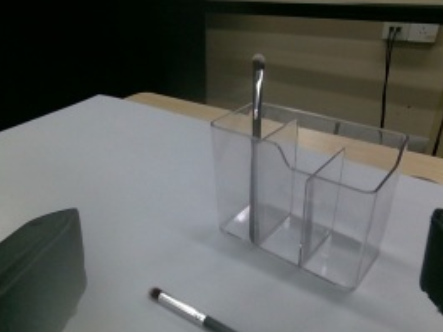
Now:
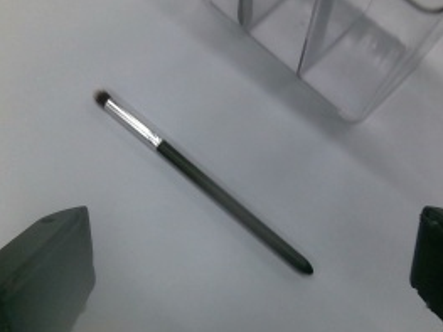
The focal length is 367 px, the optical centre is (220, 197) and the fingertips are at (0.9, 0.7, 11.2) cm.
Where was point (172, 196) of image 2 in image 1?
out of view
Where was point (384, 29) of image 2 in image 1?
[349, 236]
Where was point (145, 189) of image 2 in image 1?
out of view
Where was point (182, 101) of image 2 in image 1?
[218, 291]
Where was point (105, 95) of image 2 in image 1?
[158, 290]
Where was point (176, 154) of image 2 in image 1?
[218, 324]
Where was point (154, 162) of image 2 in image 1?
out of view
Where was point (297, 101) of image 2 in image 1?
[303, 283]
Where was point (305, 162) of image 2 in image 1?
[322, 322]
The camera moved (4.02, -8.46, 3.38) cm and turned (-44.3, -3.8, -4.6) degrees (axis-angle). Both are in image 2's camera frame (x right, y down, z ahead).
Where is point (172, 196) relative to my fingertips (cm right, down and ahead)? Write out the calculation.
Same point in image 1: out of view, so can't triangulate
Depth by eye: about 19.7 cm
Right of the camera = (x - centre x) * depth / focal length = (172 - 220) * 19.7 / 367 = -2.6 cm
Down from the camera = (y - centre y) * depth / focal length = (196 - 197) * 19.7 / 367 = -0.1 cm
Offset = (right, down, depth) - fingertips = (-2.6, -0.1, 19.7) - (0.9, 0.7, 11.2) = (-3.5, -0.8, 8.5) cm
Between the fingers? no
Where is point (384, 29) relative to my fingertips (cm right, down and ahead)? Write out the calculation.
Same point in image 1: (349, 236)
Lens distortion: small
Without the rotation = (349, 236) rotated by (44.3, 3.8, 4.6) degrees = (425, -79)
Shift in y = -79 - 29 = -108 px
Pixels from centre = -79 - 197 = -276 px
Depth = (focal length * move down - pixels from centre * move ahead) / shift = (367 * (-8.46) - (-276) * 3.38) / (-108) = (-3104.82 - (-932.88)) / (-108) = -2171.94 / (-108) = 20.1 cm
Right of the camera: about 9.1 cm
Down from the camera: about -9.3 cm
Offset = (right, down, depth) - fingertips = (9.1, -9.3, 20.1) - (0.9, 0.7, 11.2) = (8.2, -10.0, 8.9) cm
Between the fingers? no
